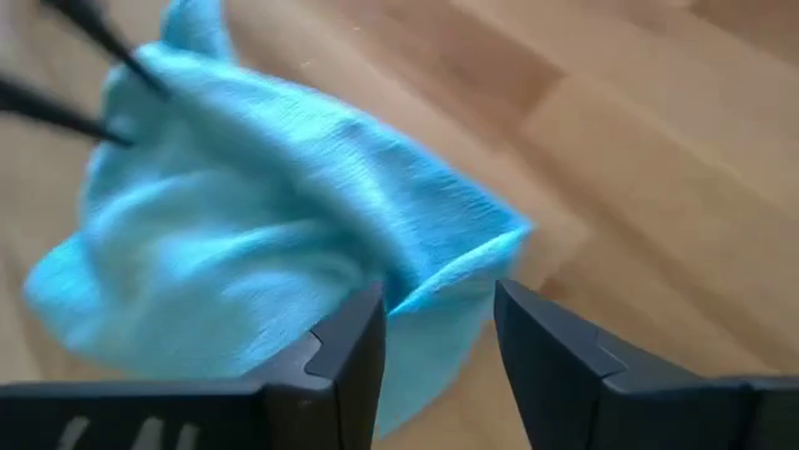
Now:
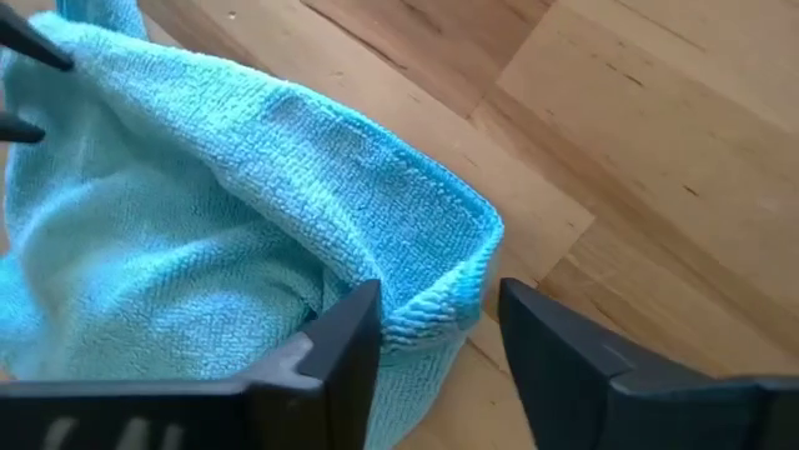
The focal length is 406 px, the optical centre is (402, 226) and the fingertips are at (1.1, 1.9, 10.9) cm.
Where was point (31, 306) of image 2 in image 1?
[93, 281]
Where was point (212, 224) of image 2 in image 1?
[278, 217]
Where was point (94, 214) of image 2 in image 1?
[169, 205]
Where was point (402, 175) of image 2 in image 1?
[443, 190]
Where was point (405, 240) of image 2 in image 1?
[441, 240]
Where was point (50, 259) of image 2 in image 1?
[122, 241]
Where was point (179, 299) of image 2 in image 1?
[242, 276]
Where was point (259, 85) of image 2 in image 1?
[335, 110]
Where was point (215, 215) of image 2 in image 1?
[281, 210]
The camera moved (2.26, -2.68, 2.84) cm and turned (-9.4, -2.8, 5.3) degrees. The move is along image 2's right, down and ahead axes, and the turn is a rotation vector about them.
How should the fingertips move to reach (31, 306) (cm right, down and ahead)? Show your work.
Same point in image 1: (93, 281)
Lens distortion: small
Without the rotation = (93, 281) rotated by (9.4, 2.8, -5.3) degrees = (130, 239)
Parallax in x = 130 - 31 = 99 px
Pixels from centre = 130 - 402 = -272 px
Depth = (focal length * move right - pixels from centre * move ahead) / parallax = (406 * 2.26 - (-272) * 2.84) / 99 = (917.56 - (-772.48)) / 99 = 1690.04 / 99 = 17.1 cm
Right of the camera: about -15.8 cm
Down from the camera: about 3.4 cm
From the fingertips = (right, down, depth) - fingertips = (-15.8, 3.4, 17.1) - (1.1, 1.9, 10.9) = (-16.9, 1.5, 6.2) cm
Would closing now pinch that exact spot? no
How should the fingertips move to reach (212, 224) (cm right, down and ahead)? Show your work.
Same point in image 1: (278, 217)
Lens distortion: small
Without the rotation = (278, 217) rotated by (9.4, 2.8, -5.3) degrees = (294, 161)
Parallax in x = 294 - 212 = 82 px
Pixels from centre = 294 - 402 = -108 px
Depth = (focal length * move right - pixels from centre * move ahead) / parallax = (406 * 2.26 - (-108) * 2.84) / 82 = (917.56 - (-306.72)) / 82 = 1224.28 / 82 = 14.9 cm
Right of the camera = (x - centre x) * depth / focal length = (212 - 402) * 14.9 / 406 = -7.0 cm
Down from the camera = (y - centre y) * depth / focal length = (224 - 226) * 14.9 / 406 = -0.1 cm
From the fingertips = (right, down, depth) - fingertips = (-7.0, -0.1, 14.9) - (1.1, 1.9, 10.9) = (-8.1, -2.0, 4.0) cm
Would closing now pinch that exact spot? no
